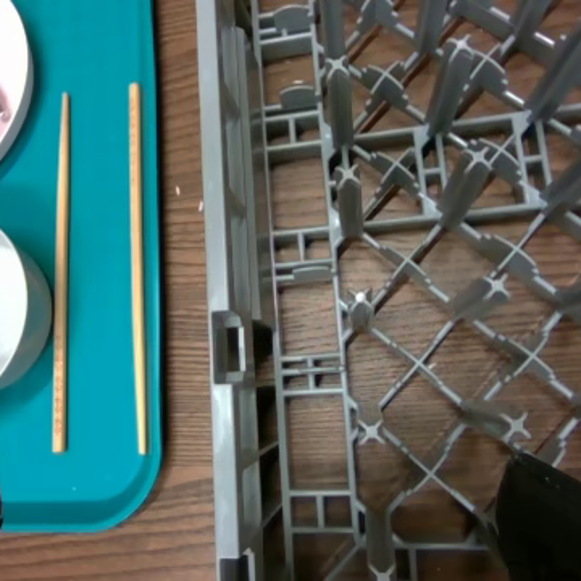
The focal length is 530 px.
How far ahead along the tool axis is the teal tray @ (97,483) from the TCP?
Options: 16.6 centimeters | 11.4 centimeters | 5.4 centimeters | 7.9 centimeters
16.6 centimeters
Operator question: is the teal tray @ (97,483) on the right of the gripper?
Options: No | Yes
No
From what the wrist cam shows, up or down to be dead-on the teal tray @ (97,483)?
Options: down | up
down
